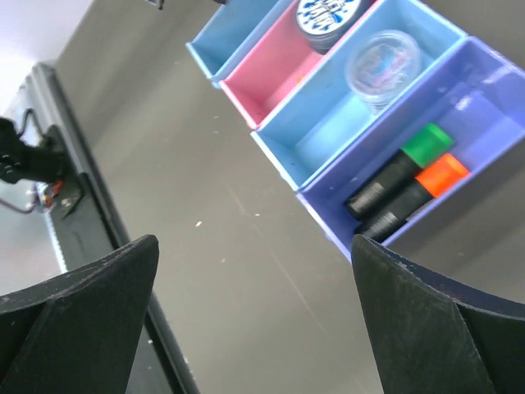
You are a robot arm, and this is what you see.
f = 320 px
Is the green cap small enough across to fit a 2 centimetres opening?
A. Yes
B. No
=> B.
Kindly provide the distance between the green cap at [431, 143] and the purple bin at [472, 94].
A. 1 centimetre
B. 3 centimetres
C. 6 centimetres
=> C.
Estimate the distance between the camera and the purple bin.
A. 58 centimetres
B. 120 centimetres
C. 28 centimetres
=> C.
